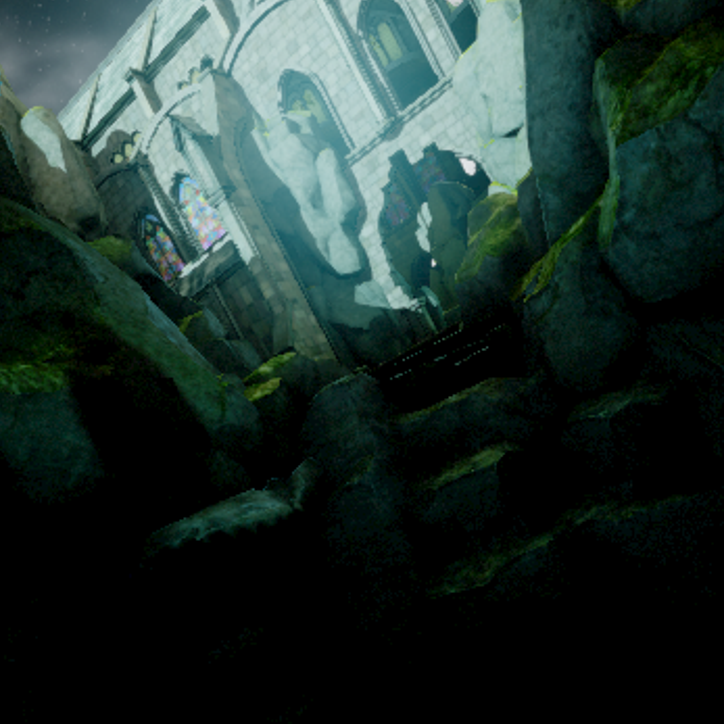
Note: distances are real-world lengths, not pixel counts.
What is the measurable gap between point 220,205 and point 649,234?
21.5 meters

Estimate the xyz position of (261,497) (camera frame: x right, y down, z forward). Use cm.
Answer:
(-130, 178, 847)

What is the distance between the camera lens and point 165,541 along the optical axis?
7.76 m

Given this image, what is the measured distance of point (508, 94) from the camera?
20.2 m

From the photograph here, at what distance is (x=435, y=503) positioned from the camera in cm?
894

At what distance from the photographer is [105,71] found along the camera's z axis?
144 feet

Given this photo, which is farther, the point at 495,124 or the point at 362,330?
the point at 362,330

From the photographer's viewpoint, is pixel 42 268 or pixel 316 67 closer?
pixel 42 268

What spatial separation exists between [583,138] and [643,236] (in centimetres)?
240

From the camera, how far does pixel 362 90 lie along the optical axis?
27.9 m

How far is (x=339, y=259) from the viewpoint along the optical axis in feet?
95.0

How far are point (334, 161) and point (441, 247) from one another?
1555 cm

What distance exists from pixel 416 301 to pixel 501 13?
443 inches

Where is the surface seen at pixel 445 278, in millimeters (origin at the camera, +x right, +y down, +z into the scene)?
(5064, -4887, 41637)

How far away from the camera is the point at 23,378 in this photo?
7.91 metres

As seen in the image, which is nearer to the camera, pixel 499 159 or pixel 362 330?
pixel 499 159

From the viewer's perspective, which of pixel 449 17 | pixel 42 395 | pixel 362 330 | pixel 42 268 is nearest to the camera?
pixel 42 395

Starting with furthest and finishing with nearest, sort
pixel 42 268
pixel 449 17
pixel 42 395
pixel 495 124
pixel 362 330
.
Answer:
pixel 449 17, pixel 362 330, pixel 495 124, pixel 42 268, pixel 42 395

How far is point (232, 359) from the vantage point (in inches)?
525

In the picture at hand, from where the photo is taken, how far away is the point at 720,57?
724cm

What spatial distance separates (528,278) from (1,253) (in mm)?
8136

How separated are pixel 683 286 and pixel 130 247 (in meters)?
9.82

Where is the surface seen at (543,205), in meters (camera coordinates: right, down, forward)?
(2.63, -2.21, 10.05)
